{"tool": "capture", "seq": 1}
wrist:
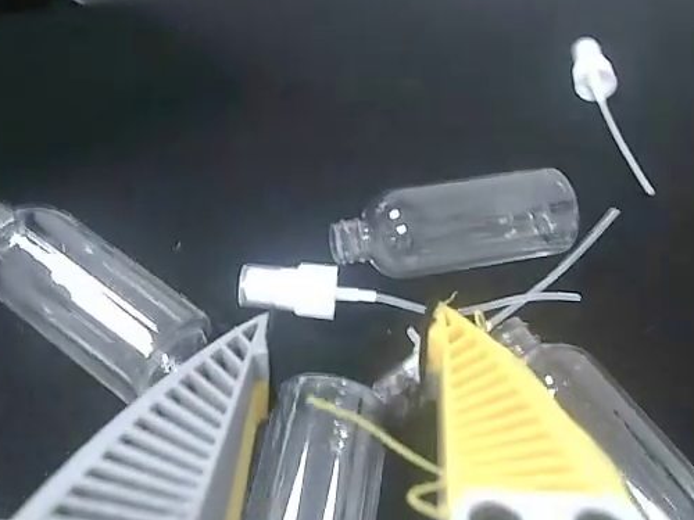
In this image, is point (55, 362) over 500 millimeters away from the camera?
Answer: No
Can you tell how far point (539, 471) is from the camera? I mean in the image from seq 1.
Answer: 91 millimeters
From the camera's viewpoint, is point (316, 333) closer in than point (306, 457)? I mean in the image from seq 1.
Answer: No
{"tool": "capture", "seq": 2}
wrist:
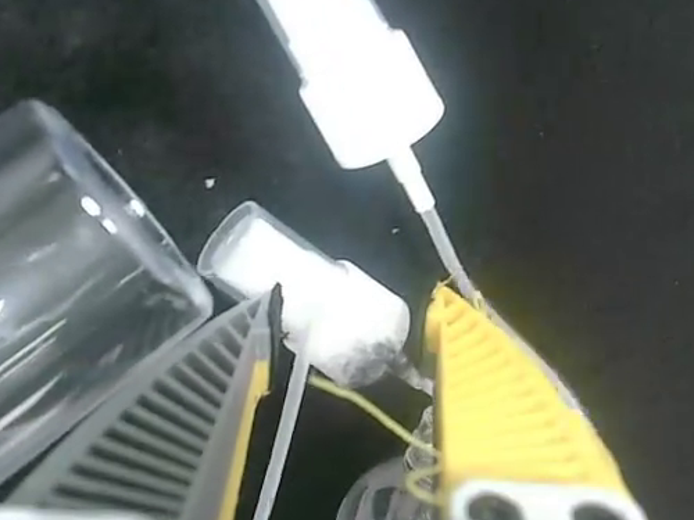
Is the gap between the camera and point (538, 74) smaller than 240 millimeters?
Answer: Yes
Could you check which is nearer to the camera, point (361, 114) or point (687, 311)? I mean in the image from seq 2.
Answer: Point (361, 114)
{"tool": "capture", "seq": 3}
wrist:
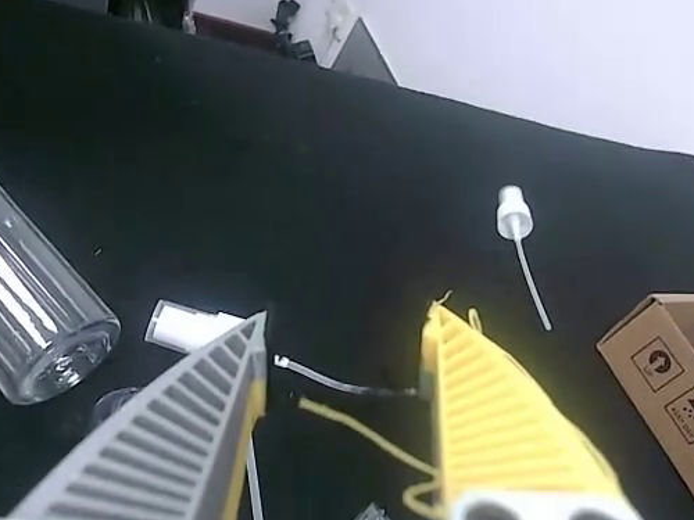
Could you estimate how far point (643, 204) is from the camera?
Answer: 563 millimeters
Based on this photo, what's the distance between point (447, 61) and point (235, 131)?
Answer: 877 millimeters
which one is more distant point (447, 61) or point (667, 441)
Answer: Point (447, 61)
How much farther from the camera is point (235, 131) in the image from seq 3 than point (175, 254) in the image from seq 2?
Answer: 255 millimeters
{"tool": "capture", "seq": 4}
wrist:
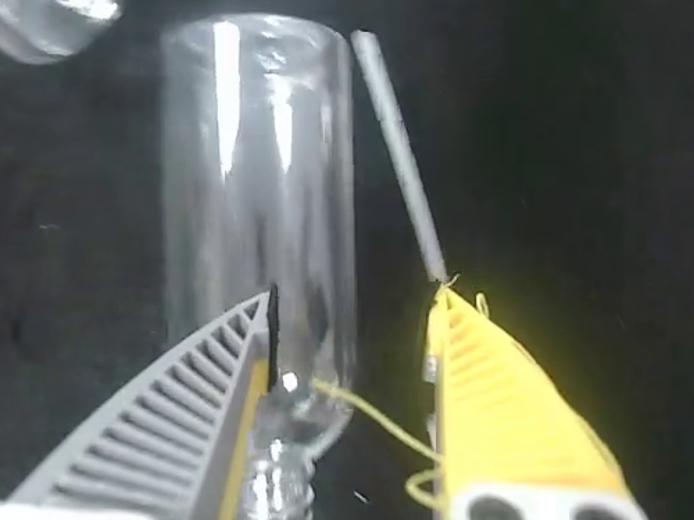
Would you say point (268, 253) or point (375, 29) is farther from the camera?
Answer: Point (375, 29)
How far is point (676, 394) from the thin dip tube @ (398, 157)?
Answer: 99 millimeters
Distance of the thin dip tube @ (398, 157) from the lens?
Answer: 174 millimeters
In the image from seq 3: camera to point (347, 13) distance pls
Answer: 1531 millimeters
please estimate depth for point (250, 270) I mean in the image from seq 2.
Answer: 124 millimeters
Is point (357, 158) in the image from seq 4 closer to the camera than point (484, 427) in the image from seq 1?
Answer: No
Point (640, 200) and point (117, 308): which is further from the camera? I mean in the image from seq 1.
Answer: Point (640, 200)
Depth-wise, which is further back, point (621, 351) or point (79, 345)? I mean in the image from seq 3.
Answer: Point (621, 351)
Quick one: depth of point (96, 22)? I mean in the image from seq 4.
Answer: 168 millimeters
